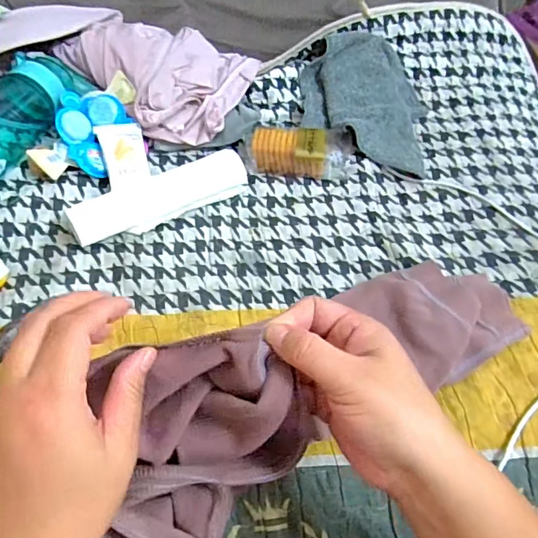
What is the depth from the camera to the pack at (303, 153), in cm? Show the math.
Edge pixels: (238, 152), (353, 155)
Real span parallel to the image plane ≈ 13.4 cm
Apparent span = √((353 − 238)² + (155 − 152)²) = 115 px
Focal length ≈ 470 px
Depth = focal length × real span ÷ apparent span = 470 × 13.4 ÷ 115 = 54.8 cm
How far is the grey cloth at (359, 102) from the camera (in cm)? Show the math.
Edge pixels: (371, 32), (371, 160)
Real span parallel to the image plane ≈ 16.0 cm
Apparent span = 160 − 32 = 128 px
Depth = focal length × real span ÷ apparent span = 470 × 16.0 ÷ 128 = 58.8 cm
